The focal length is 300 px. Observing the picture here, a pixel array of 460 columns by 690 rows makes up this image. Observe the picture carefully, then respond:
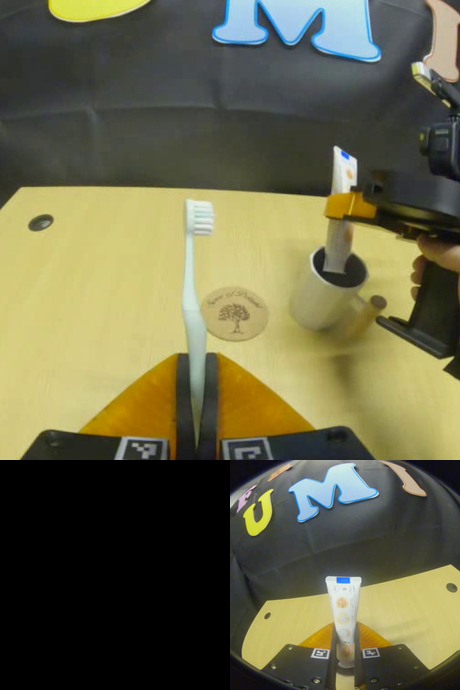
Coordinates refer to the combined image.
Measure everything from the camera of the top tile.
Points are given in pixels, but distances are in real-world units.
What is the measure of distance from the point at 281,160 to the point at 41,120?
783 mm

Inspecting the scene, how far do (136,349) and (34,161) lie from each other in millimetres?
860

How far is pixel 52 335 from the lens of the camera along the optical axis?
13.13 inches

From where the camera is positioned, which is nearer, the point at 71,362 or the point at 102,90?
the point at 71,362

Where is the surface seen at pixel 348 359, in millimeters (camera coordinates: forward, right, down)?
(372, 185, 218)

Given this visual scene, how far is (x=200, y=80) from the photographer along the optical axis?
0.686 meters

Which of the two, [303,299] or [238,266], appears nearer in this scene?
[303,299]

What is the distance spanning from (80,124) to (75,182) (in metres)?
0.235

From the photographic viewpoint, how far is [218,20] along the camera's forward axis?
1.893 feet

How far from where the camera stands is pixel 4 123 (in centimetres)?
70.8

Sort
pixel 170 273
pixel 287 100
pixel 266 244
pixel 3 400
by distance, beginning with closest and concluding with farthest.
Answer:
pixel 3 400 < pixel 170 273 < pixel 266 244 < pixel 287 100

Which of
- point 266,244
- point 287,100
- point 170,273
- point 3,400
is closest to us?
point 3,400

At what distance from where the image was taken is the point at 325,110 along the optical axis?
2.359 feet

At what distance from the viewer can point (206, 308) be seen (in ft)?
1.428

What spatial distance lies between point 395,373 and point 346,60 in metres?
0.824

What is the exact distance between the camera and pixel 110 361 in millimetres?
319

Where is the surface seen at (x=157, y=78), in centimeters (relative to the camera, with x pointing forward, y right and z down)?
(67.9, -18.8, -48.0)

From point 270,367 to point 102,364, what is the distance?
0.752 ft

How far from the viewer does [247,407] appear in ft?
0.277

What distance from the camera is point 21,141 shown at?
76.2 centimetres

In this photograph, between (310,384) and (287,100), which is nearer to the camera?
(310,384)

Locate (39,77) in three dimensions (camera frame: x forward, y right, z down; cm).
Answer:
(63.4, -57.6, -55.5)

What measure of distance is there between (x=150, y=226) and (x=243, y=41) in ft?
1.991
